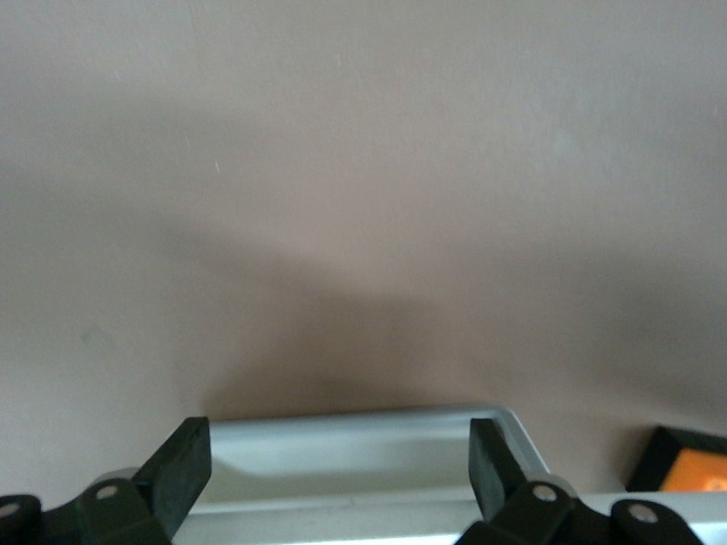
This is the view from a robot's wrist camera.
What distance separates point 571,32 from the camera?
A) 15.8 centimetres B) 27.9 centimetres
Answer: B
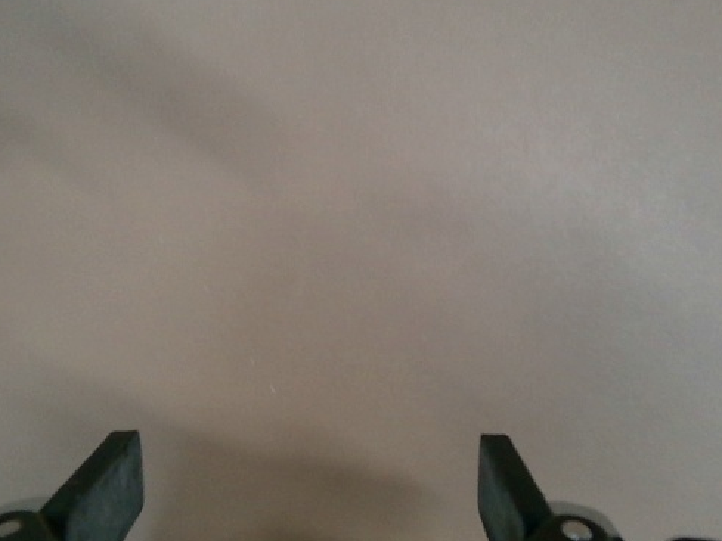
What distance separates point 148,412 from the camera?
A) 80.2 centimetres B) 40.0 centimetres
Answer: B
